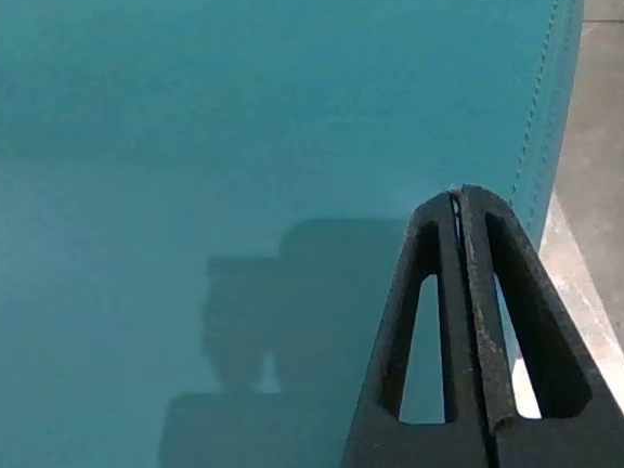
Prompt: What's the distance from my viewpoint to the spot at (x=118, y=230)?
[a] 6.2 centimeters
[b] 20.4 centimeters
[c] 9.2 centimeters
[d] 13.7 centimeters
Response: b

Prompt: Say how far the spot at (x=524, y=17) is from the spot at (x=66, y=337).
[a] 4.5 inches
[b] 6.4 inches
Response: b

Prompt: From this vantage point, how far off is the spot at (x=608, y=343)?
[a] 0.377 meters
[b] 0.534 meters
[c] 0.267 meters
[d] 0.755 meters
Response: d

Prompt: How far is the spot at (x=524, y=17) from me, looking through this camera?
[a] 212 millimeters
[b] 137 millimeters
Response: a

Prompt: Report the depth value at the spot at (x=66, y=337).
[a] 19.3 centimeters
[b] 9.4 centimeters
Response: a

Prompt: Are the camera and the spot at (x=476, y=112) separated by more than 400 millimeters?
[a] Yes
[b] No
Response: b

